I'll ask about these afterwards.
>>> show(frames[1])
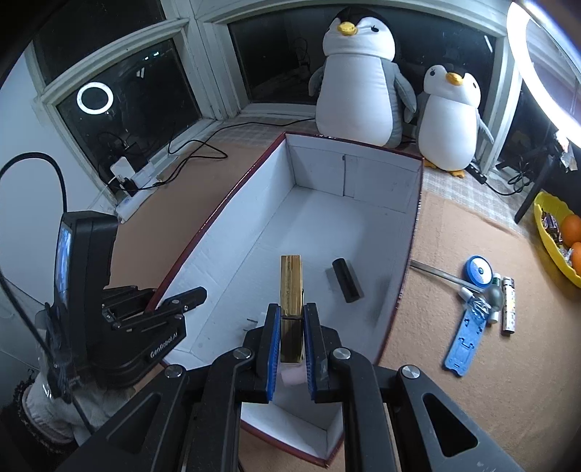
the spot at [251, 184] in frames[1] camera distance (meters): 0.253
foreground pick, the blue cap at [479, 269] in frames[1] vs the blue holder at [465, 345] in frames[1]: blue holder
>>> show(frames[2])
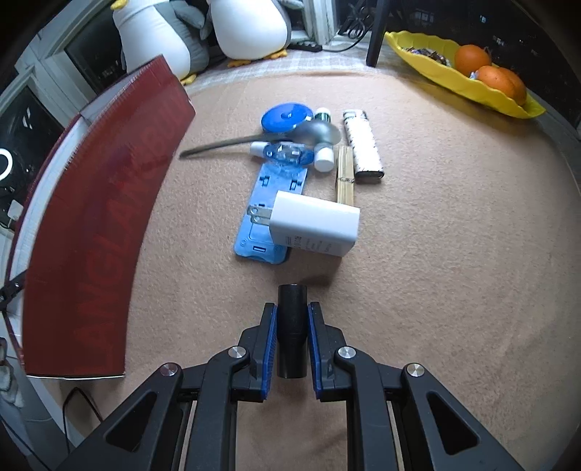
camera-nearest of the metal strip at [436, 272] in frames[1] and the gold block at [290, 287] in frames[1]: gold block
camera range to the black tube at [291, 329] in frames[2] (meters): 0.108
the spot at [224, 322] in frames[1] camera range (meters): 0.254
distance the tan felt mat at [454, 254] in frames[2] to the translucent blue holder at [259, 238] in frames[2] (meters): 0.141
